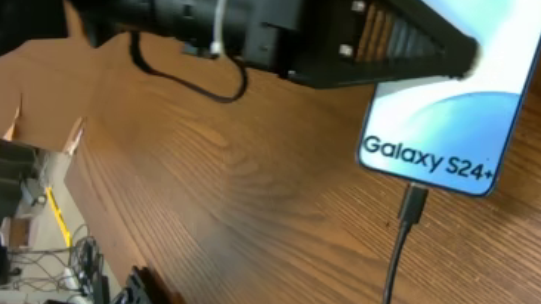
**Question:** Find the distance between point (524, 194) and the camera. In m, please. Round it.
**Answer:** 0.30

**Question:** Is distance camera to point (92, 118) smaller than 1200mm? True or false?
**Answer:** true

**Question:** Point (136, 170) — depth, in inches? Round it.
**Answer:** 29

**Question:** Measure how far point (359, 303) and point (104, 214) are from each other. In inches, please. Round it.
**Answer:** 21

